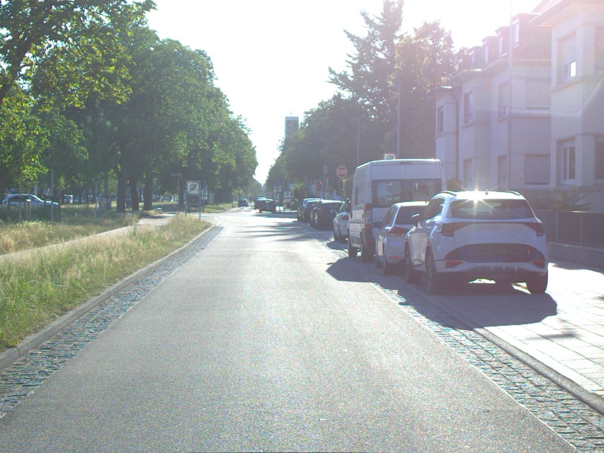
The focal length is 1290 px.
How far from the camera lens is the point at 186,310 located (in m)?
17.3

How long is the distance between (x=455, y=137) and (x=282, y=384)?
56958 millimetres

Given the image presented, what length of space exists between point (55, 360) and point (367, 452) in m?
5.16

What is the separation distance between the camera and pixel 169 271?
27032 mm

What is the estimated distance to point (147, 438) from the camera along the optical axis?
8.28 metres

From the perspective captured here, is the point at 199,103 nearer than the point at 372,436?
No

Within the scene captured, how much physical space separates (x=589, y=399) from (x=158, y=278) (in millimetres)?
14878

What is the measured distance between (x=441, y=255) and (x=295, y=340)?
680cm

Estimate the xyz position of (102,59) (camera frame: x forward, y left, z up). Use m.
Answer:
(34.39, 5.31, 4.44)

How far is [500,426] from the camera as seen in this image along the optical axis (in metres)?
9.10

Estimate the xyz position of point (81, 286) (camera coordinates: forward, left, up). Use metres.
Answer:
(18.02, 3.08, -0.83)

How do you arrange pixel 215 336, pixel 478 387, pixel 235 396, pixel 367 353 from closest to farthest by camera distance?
pixel 235 396 → pixel 478 387 → pixel 367 353 → pixel 215 336

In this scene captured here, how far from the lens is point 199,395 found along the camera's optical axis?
32.8 ft

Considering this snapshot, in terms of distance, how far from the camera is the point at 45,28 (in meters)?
35.1

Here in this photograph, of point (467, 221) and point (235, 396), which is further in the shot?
point (467, 221)

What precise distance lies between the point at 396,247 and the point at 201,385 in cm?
1551

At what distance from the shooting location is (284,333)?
565 inches

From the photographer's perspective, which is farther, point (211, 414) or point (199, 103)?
point (199, 103)

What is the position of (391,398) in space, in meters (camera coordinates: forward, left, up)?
(9.99, -0.69, -1.32)

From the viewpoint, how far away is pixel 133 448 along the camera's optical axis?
26.1ft

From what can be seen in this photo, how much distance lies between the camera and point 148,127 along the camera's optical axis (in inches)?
2754

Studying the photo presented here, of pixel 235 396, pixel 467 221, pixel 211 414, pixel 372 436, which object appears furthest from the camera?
pixel 467 221

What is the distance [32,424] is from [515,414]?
3.52m
